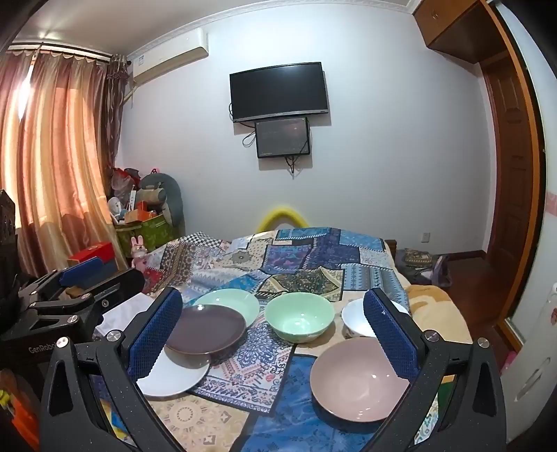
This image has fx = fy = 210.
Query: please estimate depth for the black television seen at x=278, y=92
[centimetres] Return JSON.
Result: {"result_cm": 135.6}
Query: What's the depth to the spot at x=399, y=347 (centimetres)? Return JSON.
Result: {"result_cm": 7.0}
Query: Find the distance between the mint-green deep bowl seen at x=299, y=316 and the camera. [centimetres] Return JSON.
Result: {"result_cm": 46.3}
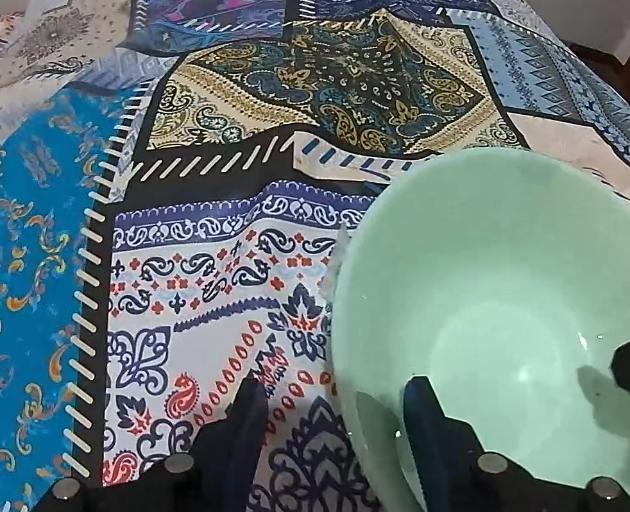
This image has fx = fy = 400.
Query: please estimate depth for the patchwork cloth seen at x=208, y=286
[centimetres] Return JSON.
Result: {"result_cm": 14.8}
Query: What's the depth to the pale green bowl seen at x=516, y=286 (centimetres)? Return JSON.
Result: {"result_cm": 14.1}
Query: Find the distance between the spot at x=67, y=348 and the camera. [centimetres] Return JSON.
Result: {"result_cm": 14.0}
